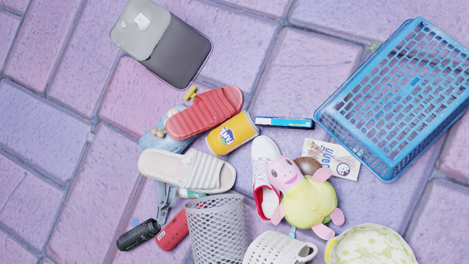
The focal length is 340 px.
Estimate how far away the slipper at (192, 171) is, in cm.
92.7
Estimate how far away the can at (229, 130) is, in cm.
94.4
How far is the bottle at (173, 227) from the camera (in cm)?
97.1
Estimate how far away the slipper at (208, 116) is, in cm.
93.4
